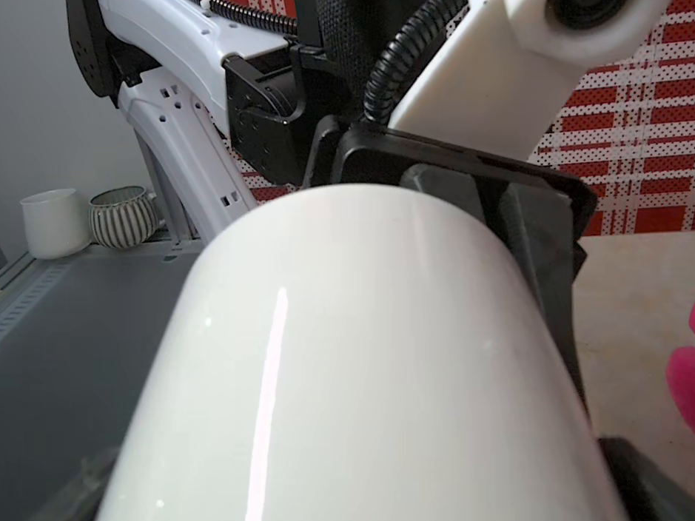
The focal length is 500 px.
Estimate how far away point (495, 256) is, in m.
0.10
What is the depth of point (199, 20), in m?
0.35
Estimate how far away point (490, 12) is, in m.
0.14
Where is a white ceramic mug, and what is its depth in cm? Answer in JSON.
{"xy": [55, 217], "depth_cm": 79.6}
